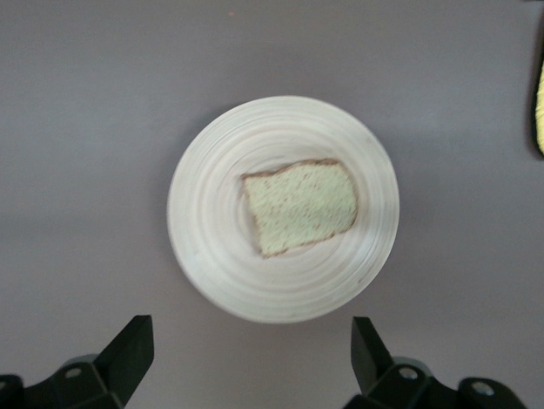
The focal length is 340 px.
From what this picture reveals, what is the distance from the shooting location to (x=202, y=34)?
1.388 feet

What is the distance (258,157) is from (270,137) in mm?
31

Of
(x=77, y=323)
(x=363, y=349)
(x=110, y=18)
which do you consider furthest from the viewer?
(x=77, y=323)

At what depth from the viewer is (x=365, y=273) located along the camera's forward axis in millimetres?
473

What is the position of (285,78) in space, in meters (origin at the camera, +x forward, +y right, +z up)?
(0.445, 0.018, 0.166)

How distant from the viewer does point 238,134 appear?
427 millimetres

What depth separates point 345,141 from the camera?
43.8 cm

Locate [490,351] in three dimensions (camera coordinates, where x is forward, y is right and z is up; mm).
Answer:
(560, 369, -247)

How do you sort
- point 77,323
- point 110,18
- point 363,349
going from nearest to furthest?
point 363,349 → point 110,18 → point 77,323

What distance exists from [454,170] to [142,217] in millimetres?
453

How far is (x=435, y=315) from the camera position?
1.760ft

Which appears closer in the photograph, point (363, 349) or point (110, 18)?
point (363, 349)

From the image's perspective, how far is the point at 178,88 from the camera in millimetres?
433

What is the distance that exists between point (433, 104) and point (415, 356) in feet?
1.305

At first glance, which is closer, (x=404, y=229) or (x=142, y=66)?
(x=142, y=66)

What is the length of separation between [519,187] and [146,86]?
556 mm

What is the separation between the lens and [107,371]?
113 millimetres

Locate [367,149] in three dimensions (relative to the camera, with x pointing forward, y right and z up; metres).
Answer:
(0.439, 0.124, 0.071)

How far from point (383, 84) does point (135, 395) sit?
583 mm

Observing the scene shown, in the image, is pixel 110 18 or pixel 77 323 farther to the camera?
pixel 77 323

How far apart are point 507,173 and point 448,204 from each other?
100mm

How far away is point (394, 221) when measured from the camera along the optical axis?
0.461 metres

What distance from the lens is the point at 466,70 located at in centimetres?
46.6
